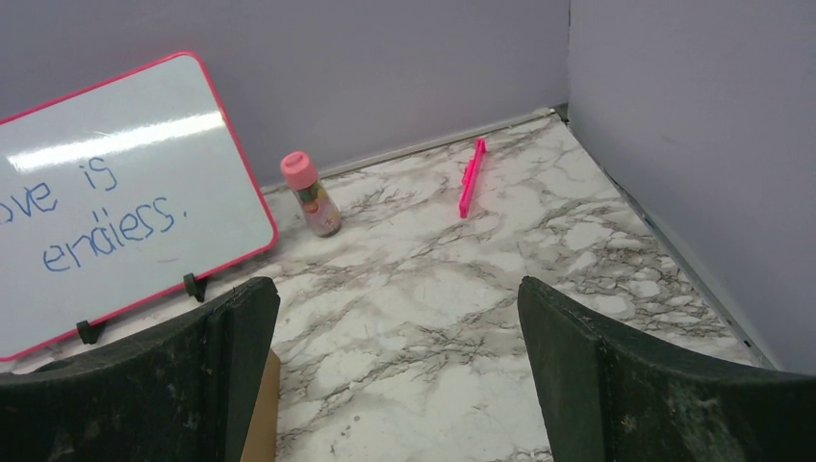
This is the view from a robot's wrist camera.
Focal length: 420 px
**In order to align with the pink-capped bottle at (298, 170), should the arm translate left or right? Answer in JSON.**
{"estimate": "left"}

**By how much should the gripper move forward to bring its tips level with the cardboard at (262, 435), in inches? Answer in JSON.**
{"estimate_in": 1.0}

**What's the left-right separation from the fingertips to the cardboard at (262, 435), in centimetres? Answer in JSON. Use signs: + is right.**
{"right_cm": -13.5}

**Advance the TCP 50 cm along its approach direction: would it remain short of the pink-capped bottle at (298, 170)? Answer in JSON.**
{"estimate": false}

